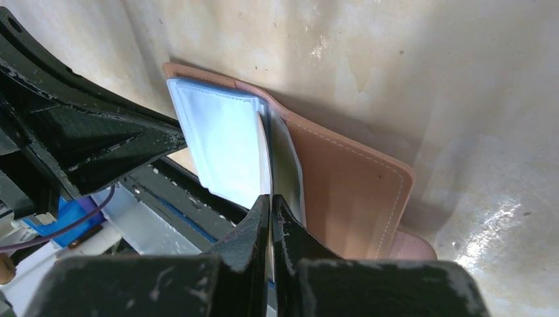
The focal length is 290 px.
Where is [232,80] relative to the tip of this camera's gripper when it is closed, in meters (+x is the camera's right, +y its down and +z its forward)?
(-0.021, -0.063, 0.003)

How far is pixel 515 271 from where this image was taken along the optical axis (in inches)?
4.42

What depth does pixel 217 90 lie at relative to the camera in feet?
0.518

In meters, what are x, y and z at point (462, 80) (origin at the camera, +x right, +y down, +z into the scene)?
(0.056, -0.025, 0.087)

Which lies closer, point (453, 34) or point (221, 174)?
point (453, 34)

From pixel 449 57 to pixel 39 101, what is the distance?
184 millimetres

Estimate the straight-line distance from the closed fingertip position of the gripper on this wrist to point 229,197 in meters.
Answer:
0.075

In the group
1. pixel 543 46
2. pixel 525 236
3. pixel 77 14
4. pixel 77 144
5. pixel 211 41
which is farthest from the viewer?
pixel 77 14

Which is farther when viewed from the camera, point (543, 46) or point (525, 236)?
point (525, 236)

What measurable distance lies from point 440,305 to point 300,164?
12.2 cm

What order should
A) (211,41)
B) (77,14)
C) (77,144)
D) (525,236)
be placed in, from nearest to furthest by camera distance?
(525,236) < (211,41) < (77,144) < (77,14)

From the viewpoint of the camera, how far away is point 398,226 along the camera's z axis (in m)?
0.138

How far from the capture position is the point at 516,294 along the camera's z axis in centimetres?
11.8

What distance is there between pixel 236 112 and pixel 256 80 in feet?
0.076

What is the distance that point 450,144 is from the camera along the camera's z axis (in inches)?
3.95

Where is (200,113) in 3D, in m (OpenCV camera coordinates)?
(-0.048, -0.028, 0.174)

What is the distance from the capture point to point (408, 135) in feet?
0.356

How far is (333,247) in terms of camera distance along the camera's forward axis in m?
0.172

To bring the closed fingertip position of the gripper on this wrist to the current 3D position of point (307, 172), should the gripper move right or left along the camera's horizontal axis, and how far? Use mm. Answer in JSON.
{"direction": "right", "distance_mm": 19}

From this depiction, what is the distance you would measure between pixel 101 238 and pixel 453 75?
1037 mm

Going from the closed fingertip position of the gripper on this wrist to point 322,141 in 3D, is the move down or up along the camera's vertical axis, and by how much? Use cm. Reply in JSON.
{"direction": "up", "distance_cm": 2.9}

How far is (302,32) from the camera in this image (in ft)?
0.367

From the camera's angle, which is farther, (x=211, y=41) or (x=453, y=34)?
(x=211, y=41)

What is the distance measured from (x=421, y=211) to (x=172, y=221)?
0.336 metres

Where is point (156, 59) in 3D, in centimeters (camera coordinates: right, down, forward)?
(-8.3, -6.7, 19.0)

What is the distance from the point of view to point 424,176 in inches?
4.50

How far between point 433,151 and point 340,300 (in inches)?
3.64
